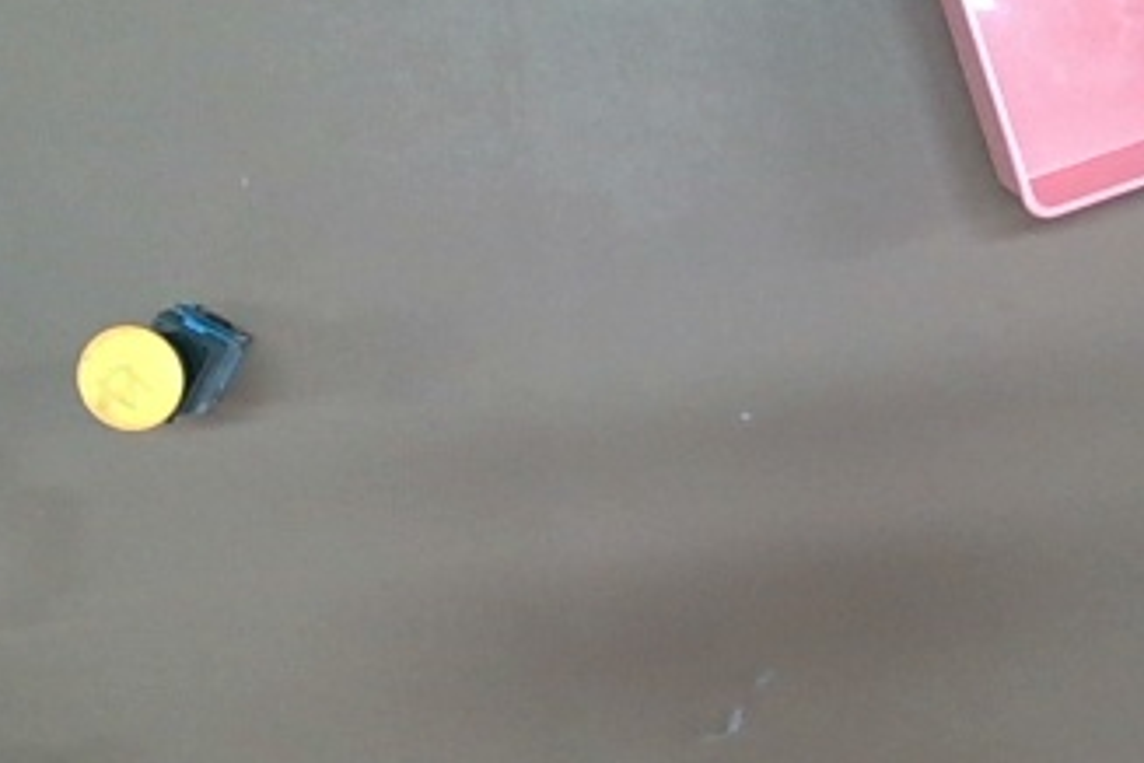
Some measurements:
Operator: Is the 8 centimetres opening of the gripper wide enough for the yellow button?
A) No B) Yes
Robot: B
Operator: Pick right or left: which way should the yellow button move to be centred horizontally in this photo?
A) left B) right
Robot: B
